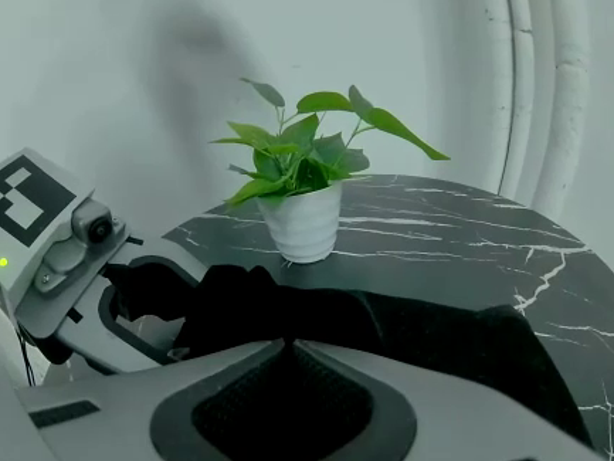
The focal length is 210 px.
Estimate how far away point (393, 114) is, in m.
0.603
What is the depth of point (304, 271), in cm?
25.9
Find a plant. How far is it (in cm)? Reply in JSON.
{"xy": [297, 148], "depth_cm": 18.4}
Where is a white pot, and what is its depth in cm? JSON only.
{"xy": [302, 223], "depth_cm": 22.6}
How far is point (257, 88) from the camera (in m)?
0.213
